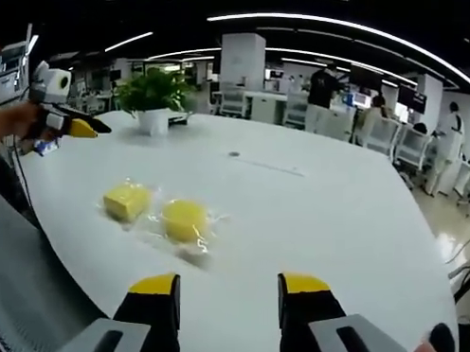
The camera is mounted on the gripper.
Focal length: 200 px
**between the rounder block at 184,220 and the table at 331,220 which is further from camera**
The table

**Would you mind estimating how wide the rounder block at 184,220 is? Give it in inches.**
About 3.3in

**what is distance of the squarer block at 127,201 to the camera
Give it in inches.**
About 14.4in

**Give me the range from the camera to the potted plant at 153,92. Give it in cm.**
About 73.9cm

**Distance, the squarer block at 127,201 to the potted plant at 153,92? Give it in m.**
About 0.581m

